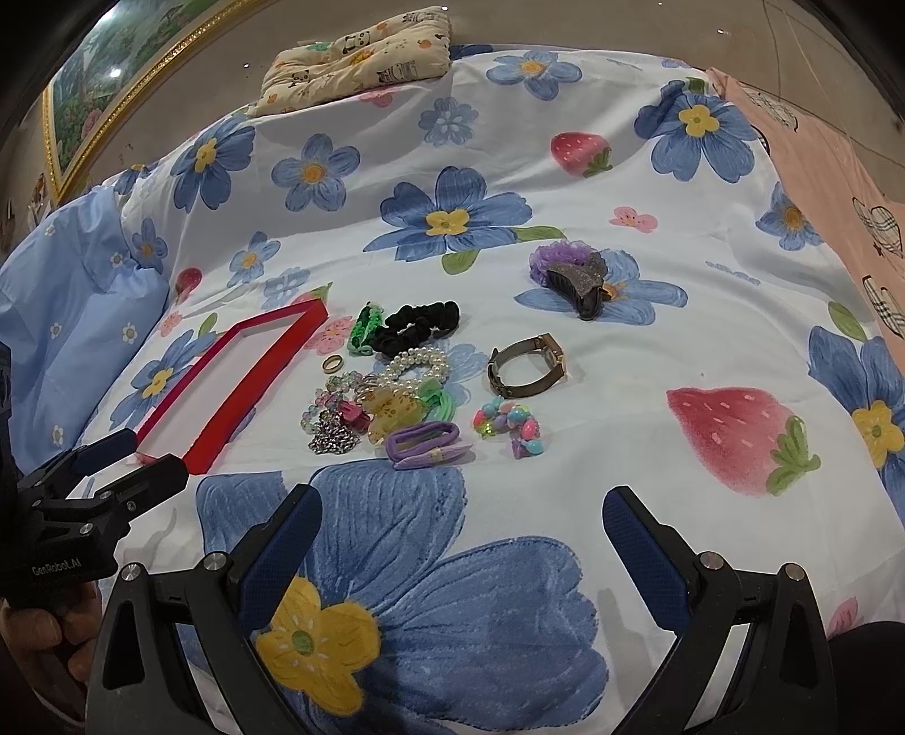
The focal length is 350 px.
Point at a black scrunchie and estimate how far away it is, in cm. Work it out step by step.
Location: (410, 328)
Edge pixels: (371, 343), (458, 306)
Span in pixels = √((458 − 371)² + (343 − 306)²) = 95 px
Real span ≈ 9.1 cm
Depth = focal length × real span ÷ span in pixels = 350 × 9.1 ÷ 95 = 33.5 cm
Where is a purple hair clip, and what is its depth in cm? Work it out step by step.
Location: (422, 445)
Edge pixels: (387, 455), (458, 435)
Span in pixels = √((458 − 387)² + (455 − 435)²) = 74 px
Real span ≈ 4.6 cm
Depth = focal length × real span ÷ span in pixels = 350 × 4.6 ÷ 74 = 21.8 cm
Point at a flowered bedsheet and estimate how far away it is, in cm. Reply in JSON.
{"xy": [733, 384], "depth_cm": 20.7}
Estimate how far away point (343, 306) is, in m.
0.439
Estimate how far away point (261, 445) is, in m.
0.268
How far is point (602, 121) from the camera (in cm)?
46.4
